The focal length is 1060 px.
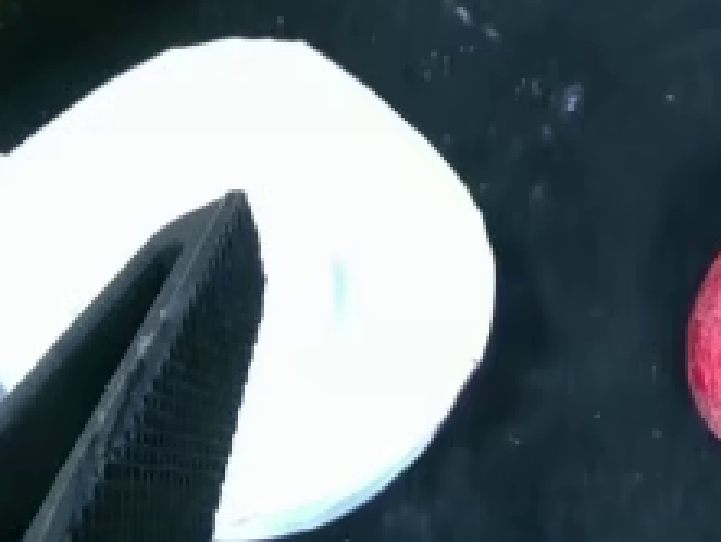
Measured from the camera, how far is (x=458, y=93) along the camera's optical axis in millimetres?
265

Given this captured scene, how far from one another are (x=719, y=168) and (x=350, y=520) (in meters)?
0.13

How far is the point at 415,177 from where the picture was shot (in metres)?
0.22

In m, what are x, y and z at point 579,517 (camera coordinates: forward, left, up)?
(0.240, -0.051, -0.057)

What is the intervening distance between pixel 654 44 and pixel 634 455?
10.8 cm

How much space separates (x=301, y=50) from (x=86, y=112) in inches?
1.78

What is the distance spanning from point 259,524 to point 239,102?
8.7 cm

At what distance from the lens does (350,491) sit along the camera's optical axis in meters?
0.22

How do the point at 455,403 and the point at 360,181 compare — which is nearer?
the point at 360,181

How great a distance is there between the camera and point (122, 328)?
10.3 cm

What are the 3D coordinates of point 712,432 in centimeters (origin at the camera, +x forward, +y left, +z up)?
(24.6, -8.6, -3.9)

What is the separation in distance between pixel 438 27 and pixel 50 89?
0.09 meters

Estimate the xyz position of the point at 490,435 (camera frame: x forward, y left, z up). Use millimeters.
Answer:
(244, -31, -38)

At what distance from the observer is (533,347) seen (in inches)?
9.84

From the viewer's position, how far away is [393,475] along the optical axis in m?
0.23

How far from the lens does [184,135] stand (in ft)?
0.75

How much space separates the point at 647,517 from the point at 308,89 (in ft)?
0.41

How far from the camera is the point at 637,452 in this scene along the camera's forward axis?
244 millimetres

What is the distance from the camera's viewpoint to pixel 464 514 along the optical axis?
24.0cm

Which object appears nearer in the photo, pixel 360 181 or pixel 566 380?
pixel 360 181
